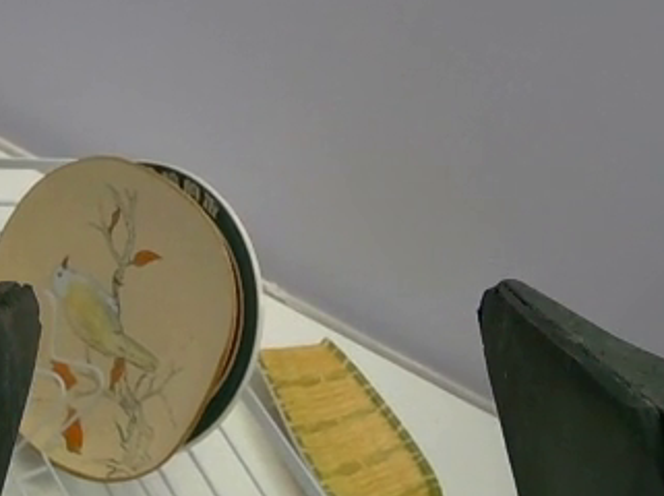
Distance from camera to the yellow plate at pixel [348, 437]: does it exceed 200 centimeters?
A) Yes
B) No
B
How far does point [480, 461] lie from the point of view of this shot?
A) 47.3 centimeters
B) 94.1 centimeters
B
What's the z-distance of point [178, 391] from the camera?
A) 23.0 centimeters
B) 48.9 centimeters
C) 10.8 centimeters
D) 5.1 centimeters
B
Which object, point [584, 238] or point [644, 46], has more distance to the camera?
A) point [644, 46]
B) point [584, 238]
B
